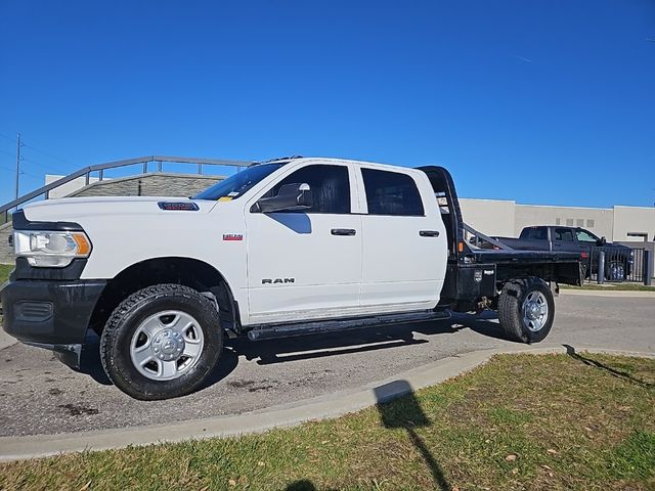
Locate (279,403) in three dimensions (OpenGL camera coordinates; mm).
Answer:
(-385, -1280, -4109)

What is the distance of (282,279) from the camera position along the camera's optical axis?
15.4ft

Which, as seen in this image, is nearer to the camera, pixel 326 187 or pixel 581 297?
pixel 326 187

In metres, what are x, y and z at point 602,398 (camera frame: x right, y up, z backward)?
(2.24, -1.25, -4.14)

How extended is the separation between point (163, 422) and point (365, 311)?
2.38 meters

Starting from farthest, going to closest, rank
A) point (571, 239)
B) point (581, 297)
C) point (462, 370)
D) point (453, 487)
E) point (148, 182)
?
1. point (571, 239)
2. point (148, 182)
3. point (581, 297)
4. point (462, 370)
5. point (453, 487)

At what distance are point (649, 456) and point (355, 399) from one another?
1.93 metres

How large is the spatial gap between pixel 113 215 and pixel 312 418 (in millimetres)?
2176

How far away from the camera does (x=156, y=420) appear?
145 inches

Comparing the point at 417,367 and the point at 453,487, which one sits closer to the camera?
the point at 453,487

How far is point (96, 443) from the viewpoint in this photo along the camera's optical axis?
307 cm

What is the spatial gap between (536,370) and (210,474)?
11.3 ft

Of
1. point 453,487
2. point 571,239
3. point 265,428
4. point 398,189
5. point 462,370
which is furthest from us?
point 571,239

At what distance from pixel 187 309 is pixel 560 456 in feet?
9.51

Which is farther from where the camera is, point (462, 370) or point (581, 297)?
point (581, 297)

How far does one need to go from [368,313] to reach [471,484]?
267 cm

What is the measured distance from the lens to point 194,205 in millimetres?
4359

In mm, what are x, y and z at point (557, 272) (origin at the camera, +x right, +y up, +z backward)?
(3300, -389, -7289)

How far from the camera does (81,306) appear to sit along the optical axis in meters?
3.83

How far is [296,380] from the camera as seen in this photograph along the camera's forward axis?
4.83m

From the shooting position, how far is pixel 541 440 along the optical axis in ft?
10.9

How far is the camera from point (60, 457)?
2.87 meters

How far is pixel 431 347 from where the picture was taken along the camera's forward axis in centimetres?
632
